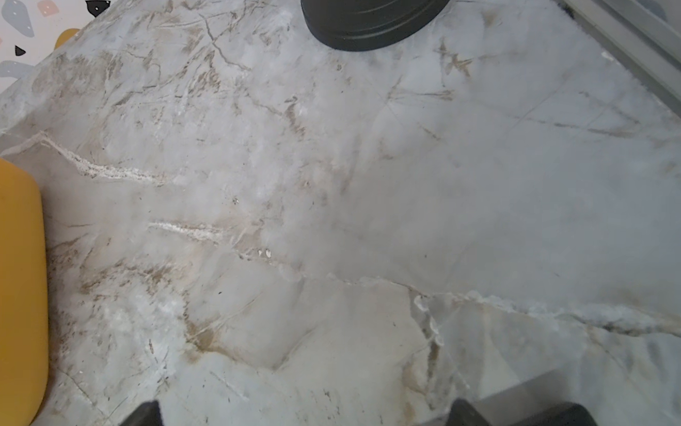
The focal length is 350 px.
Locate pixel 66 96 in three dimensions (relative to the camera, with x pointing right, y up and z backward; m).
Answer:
(-0.286, 0.113, -0.336)

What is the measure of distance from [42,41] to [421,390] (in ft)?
1.711

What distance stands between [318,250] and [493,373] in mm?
104

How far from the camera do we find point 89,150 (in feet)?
0.980

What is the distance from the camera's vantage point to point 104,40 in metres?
0.349

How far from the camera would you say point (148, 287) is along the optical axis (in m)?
0.231

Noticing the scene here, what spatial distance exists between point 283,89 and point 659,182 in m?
0.217

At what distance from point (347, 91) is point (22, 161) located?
0.341m

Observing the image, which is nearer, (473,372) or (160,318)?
(473,372)

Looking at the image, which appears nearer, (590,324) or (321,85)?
(590,324)

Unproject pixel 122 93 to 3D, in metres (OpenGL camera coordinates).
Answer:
(-0.207, 0.105, -0.310)

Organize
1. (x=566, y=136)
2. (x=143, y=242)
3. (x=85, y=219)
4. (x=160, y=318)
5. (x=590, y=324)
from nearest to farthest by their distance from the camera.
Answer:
(x=590, y=324) → (x=566, y=136) → (x=160, y=318) → (x=143, y=242) → (x=85, y=219)

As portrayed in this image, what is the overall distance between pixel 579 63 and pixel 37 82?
1.648ft

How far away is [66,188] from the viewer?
0.951 ft

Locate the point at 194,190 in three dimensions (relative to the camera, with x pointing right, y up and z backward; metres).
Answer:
(-0.110, 0.016, -0.248)

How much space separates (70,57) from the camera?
358mm

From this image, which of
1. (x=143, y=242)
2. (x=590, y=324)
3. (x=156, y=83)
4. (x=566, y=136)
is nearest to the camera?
(x=590, y=324)

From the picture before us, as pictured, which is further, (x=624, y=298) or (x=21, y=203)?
(x=21, y=203)

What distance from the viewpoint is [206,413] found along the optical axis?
192 millimetres

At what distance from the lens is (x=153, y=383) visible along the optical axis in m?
0.206

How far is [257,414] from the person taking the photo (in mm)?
184

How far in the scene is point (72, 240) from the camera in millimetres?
267

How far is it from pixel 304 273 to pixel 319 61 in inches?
5.70
